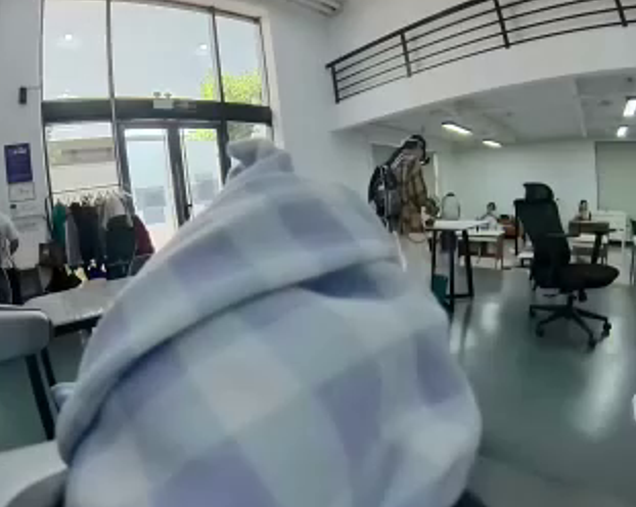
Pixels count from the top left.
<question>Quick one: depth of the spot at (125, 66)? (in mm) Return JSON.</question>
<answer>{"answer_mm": 3226}</answer>
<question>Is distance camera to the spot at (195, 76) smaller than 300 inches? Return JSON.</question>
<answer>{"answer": true}</answer>
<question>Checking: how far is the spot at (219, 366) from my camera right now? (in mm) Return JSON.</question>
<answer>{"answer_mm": 73}</answer>
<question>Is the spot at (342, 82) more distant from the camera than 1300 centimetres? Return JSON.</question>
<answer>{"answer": false}</answer>
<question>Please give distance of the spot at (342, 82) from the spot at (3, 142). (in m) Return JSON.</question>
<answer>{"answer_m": 5.211}</answer>
